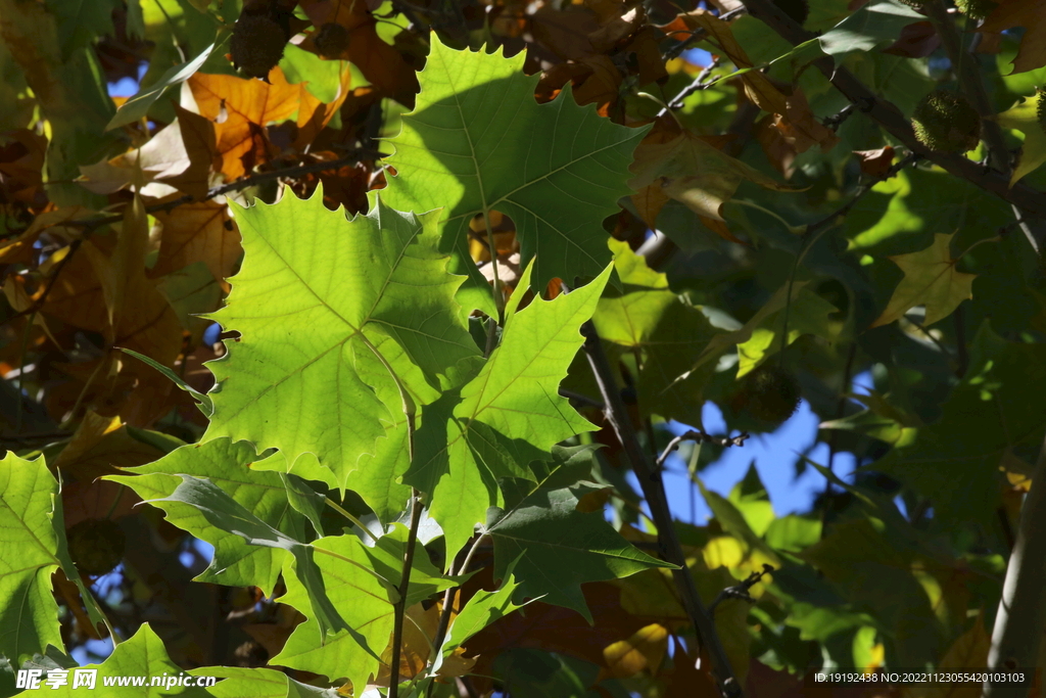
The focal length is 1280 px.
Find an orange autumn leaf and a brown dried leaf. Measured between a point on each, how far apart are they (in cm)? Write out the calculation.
Orange autumn leaf: pixel (244, 112), depth ≈ 72.3 cm
Brown dried leaf: pixel (738, 56), depth ≈ 64.5 cm
Difference across the image ≈ 26.7 cm
Depth difference = 72.3 - 64.5 = 7.8 cm
Straight-line distance = sqrt(difference across the image^2 + depth difference^2) = sqrt(26.7^2 + 7.8^2) = 27.8 cm
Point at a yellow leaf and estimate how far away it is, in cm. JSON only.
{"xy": [928, 284], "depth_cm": 69.4}
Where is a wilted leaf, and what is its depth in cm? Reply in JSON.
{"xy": [692, 172], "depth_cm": 65.4}
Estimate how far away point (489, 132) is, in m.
0.507
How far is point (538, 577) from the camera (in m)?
0.524
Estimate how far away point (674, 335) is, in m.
0.749
